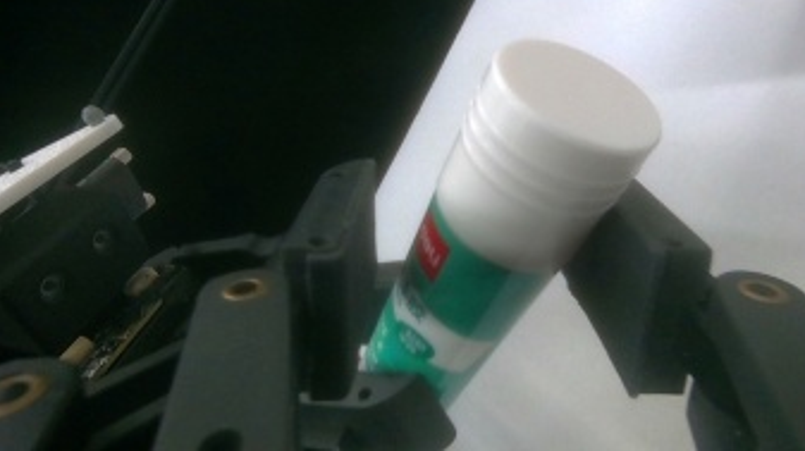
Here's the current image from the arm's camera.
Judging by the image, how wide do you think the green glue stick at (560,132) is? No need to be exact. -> Somewhere near 0.02 meters.
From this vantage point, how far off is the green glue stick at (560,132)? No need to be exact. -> 0.07 meters.
